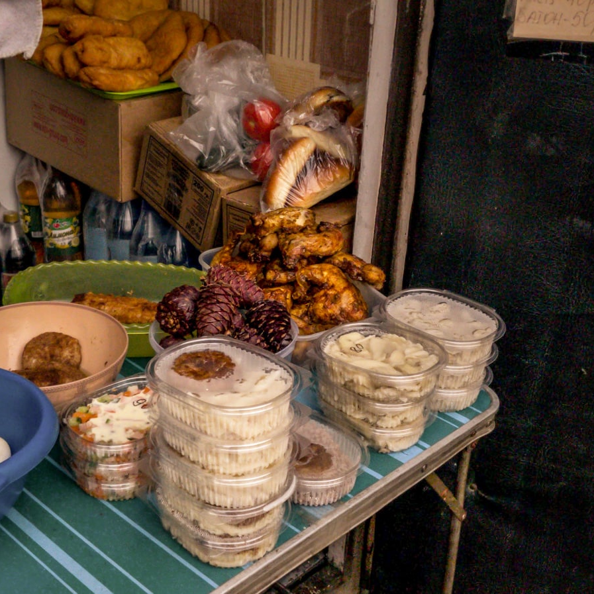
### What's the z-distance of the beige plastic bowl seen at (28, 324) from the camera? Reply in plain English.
Around 4.6 ft.

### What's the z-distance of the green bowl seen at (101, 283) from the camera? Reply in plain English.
Around 5.4 ft.

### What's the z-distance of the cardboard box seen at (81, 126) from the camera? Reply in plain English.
Around 6.3 ft.

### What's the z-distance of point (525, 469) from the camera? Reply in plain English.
Around 4.9 ft.

